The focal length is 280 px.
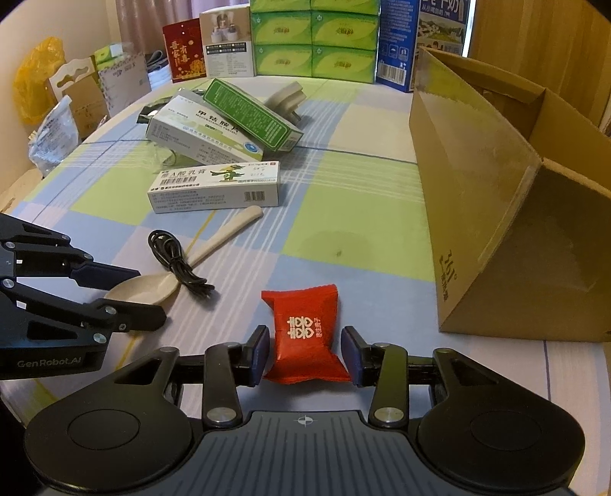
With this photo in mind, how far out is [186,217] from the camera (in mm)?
250

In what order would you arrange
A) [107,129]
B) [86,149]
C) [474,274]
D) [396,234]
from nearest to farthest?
[474,274], [396,234], [86,149], [107,129]

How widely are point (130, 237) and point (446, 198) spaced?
0.897 feet

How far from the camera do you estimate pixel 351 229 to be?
238mm

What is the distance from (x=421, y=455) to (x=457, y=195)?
0.168 metres

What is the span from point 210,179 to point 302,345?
0.592ft

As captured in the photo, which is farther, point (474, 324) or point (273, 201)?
point (273, 201)

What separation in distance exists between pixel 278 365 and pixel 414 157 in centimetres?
29.9

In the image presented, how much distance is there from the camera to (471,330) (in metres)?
0.165

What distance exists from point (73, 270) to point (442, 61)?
0.455m

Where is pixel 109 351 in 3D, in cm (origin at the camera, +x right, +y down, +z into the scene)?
(-13.8, 6.2, 16.2)

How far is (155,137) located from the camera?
9.09 inches

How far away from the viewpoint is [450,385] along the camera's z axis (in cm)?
6.4

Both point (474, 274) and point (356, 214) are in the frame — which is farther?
point (356, 214)

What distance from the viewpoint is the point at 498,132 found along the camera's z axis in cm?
10.4

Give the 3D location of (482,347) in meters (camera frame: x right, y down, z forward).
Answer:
(0.122, 0.057, 0.164)

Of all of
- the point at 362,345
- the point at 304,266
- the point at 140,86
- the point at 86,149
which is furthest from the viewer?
the point at 140,86

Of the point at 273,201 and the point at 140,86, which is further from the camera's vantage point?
the point at 140,86

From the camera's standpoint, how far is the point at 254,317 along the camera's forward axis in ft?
0.605

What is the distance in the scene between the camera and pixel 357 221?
243 millimetres

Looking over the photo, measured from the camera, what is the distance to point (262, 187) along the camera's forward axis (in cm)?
24.1

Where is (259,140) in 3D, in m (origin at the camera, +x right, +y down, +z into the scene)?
(-0.050, -0.139, 0.299)

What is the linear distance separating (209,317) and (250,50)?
0.598 meters
